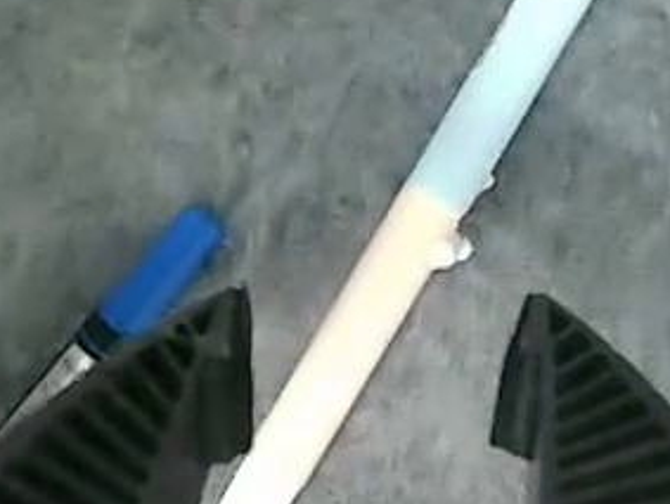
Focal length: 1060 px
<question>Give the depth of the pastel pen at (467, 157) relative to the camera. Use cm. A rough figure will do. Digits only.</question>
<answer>19</answer>
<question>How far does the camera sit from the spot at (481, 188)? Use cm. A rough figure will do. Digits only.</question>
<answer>19</answer>
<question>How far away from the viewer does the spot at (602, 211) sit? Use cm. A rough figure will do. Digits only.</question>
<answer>20</answer>
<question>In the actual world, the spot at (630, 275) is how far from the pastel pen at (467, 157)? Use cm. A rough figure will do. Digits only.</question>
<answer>4</answer>
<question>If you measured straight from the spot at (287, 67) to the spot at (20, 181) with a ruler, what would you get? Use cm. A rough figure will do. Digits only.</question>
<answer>5</answer>
